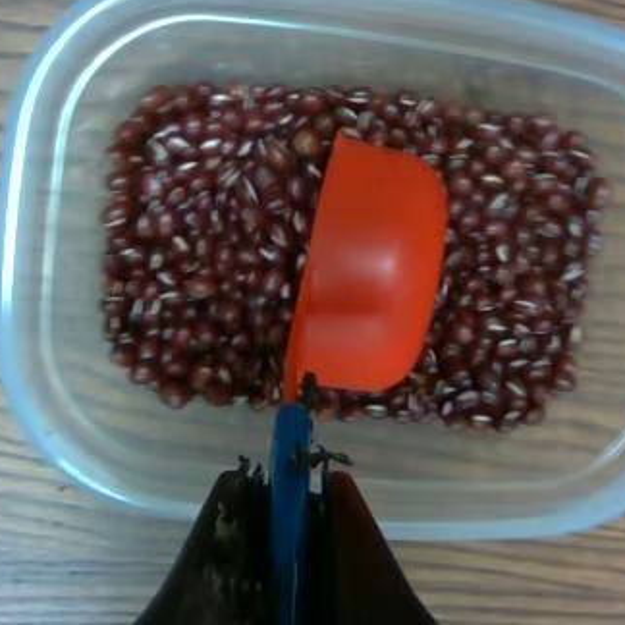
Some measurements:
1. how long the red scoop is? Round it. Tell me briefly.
In the real world, the longest dimension of the red scoop is about 0.06m.
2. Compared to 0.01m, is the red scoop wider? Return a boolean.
true
